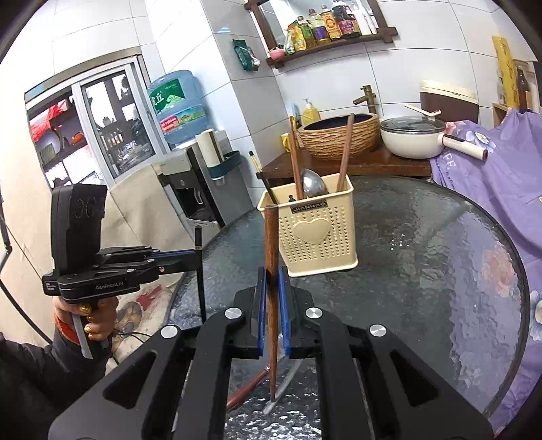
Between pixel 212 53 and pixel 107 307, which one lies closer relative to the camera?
pixel 107 307

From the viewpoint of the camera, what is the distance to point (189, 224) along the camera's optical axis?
4.190ft

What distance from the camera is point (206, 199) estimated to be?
1017mm

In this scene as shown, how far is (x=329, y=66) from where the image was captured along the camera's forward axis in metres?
0.902

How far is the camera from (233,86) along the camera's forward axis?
2.834 ft

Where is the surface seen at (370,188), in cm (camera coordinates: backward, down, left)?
(-57.0, -9.0, -29.7)

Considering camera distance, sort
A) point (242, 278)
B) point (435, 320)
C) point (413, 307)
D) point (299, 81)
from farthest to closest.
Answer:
point (299, 81) > point (242, 278) > point (413, 307) > point (435, 320)

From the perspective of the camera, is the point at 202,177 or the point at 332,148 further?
the point at 202,177

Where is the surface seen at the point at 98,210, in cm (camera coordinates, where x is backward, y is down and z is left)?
(-17.3, -0.9, 19.2)

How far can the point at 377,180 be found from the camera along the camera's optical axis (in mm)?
592

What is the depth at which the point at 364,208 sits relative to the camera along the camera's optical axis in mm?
494

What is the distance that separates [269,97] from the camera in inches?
42.46

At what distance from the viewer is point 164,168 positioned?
1045 mm

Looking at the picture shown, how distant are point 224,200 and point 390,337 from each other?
1088mm

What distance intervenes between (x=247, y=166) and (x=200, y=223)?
1.414ft

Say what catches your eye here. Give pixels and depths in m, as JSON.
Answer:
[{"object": "shelf", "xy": [333, 44], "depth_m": 0.742}, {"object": "cream utensil basket", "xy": [315, 234], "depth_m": 0.322}]

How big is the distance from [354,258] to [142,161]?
4.092ft

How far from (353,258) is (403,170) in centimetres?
49.0
